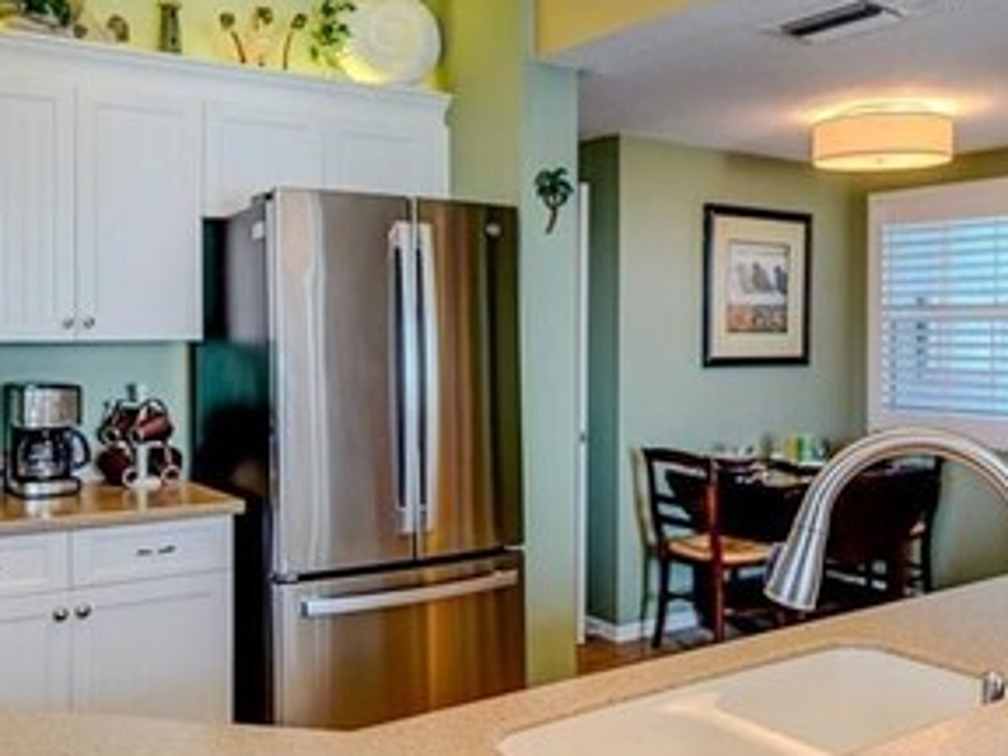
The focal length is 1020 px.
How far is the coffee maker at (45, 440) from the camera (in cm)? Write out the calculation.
Opposite edges: (45, 382), (45, 499)
Actual size: about 34.5 cm
Apparent size = 499 - 382 = 117 px
Distance = focal length * actual size / apparent size = 1020 * 34.5 / 117 = 300.8 cm
